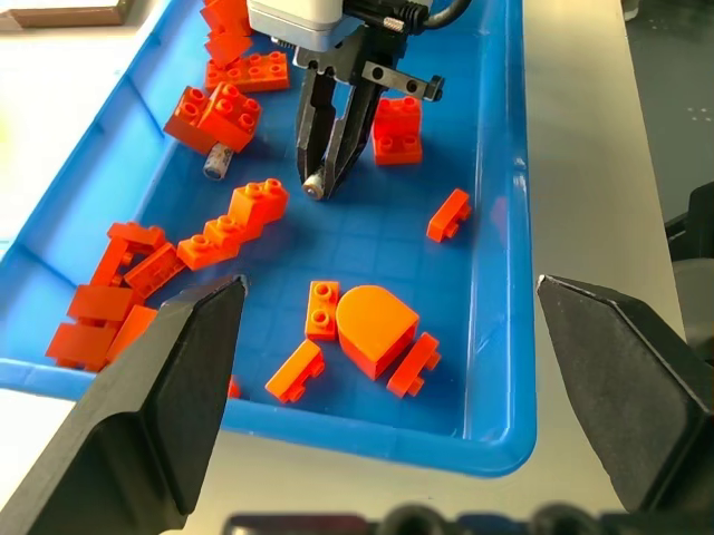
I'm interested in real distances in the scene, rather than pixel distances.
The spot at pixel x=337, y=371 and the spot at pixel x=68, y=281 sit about 0.138 metres from each other.
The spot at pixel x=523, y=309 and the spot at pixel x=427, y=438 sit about 0.062 metres from each other.
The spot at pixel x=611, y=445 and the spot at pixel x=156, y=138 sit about 0.282 metres from each other.
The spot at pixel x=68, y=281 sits 0.214 metres from the camera.
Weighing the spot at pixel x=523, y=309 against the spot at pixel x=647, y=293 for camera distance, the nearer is the spot at pixel x=523, y=309.
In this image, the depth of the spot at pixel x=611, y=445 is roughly 0.072 metres.
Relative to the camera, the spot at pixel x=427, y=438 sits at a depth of 0.146 metres.
